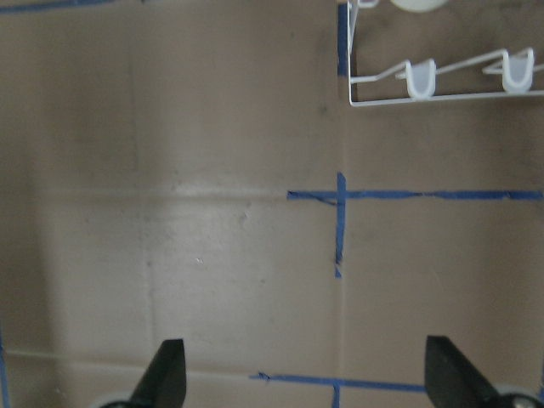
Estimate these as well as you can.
How much distance separates the camera from the surface at (356, 385) (centimeters)? Number only. -> 49.7
In this picture, how far from the camera is the surface at (339, 378) (centimeters)? Number only. -> 49.9
What depth would a depth sensor at the camera report for the surface at (296, 132) (centimeters)? Number only. -> 46.0
